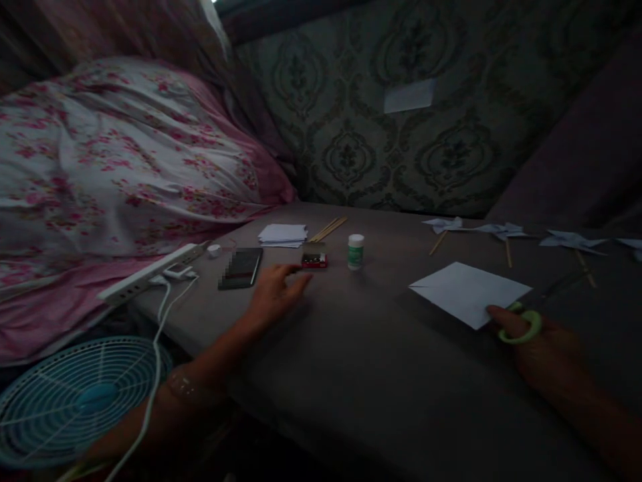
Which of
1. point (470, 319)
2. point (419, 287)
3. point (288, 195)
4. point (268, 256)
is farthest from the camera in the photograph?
point (288, 195)

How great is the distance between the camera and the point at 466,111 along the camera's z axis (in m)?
0.610

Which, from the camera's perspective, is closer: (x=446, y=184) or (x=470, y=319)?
(x=470, y=319)

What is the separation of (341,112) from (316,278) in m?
0.736

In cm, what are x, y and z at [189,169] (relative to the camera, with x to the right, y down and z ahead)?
(-37.1, -26.8, 60.4)

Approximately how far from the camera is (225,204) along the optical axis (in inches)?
25.45

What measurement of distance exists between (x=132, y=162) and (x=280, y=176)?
0.426 m

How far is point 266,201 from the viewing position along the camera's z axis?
0.813 metres

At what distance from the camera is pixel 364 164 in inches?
32.17

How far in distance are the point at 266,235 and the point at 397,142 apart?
1.923ft

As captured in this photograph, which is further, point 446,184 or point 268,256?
point 446,184

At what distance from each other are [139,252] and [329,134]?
78.6cm

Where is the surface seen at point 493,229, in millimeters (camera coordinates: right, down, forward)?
(451, -40, 576)

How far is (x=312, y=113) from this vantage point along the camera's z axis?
0.774m

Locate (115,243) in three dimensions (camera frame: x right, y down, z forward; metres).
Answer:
(-0.507, 0.007, 0.512)

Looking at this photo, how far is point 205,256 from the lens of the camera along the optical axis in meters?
0.533

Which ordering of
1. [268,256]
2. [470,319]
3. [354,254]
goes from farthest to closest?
[268,256], [354,254], [470,319]

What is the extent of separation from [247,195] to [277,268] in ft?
1.572

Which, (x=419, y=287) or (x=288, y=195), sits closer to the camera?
(x=419, y=287)

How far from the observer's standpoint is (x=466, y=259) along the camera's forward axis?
0.466 meters

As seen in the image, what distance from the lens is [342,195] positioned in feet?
3.091

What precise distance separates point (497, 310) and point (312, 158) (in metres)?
0.879

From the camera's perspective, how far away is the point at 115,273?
493 millimetres
